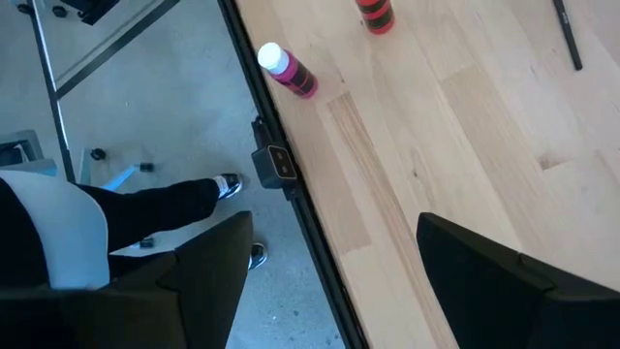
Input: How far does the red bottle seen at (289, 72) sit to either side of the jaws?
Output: Should be 3.2 cm left.
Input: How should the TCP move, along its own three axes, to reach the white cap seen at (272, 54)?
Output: Roughly 4.7 cm left, 5.5 cm up and 24.5 cm forward.
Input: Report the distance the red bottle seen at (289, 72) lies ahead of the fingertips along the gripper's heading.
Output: The red bottle seen at (289, 72): 25.9 cm.
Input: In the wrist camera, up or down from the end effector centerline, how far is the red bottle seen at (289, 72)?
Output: Should be 3.7 cm up.
